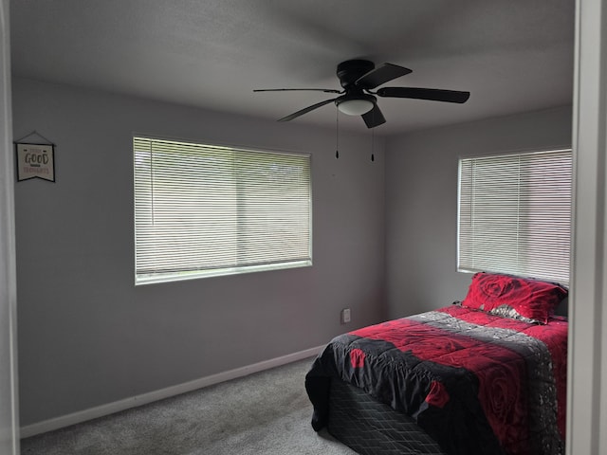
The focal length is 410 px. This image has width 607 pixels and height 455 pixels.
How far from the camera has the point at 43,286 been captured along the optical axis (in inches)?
110

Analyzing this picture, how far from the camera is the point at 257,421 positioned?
298cm

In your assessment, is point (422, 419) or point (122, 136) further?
point (122, 136)

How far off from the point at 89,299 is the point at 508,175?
369cm

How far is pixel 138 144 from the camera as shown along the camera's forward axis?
3209 millimetres

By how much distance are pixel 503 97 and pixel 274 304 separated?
265cm

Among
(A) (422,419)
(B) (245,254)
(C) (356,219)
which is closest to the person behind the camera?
(A) (422,419)

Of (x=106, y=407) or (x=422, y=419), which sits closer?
(x=422, y=419)

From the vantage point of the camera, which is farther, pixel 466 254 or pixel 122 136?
pixel 466 254

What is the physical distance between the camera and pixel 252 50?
2209 mm

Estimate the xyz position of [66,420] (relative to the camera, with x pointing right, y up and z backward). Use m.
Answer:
(-1.67, -1.37, -2.91)

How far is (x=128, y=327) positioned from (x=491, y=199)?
11.2 ft

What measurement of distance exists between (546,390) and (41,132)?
12.1 feet

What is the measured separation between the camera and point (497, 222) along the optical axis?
153 inches

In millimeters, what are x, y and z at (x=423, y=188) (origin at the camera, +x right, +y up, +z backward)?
(1293, 424, -4430)

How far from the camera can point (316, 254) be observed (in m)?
4.27

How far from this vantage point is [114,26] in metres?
1.92

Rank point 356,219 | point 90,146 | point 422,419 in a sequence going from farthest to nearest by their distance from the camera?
point 356,219 → point 90,146 → point 422,419

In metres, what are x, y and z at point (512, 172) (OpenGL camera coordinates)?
(1.93, 0.51, -3.78)

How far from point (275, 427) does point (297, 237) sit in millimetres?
1843

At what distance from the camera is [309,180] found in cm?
420

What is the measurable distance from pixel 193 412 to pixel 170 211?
5.17 ft

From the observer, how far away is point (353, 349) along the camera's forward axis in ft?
8.88
